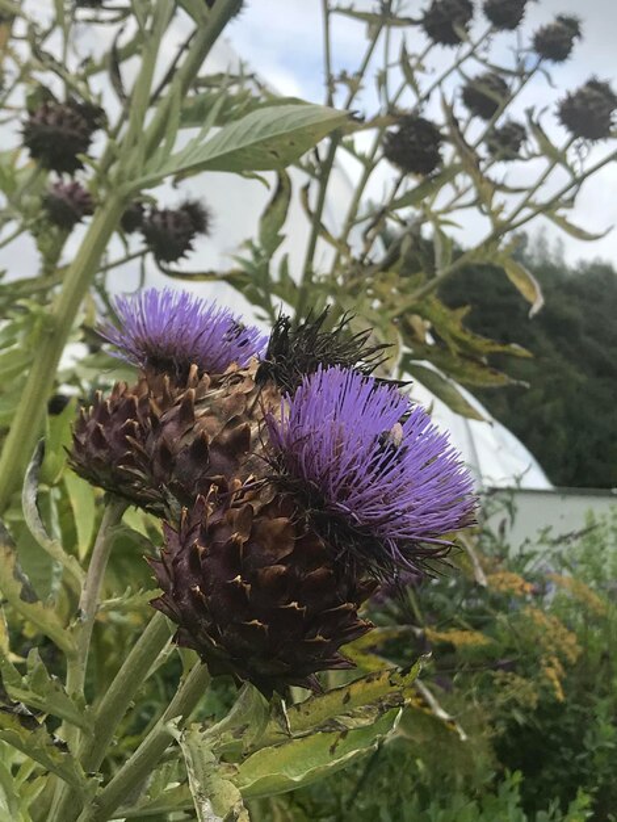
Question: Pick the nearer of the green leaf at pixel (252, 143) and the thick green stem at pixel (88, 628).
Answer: The thick green stem, I think.

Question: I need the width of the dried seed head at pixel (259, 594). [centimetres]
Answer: Something like 7.0 centimetres.

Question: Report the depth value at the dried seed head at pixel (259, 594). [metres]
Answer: Maybe 0.426 metres.

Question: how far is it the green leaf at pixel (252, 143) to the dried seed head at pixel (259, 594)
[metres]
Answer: approx 0.239 metres

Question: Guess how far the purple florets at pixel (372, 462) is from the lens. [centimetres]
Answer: It's 42.8 centimetres away.

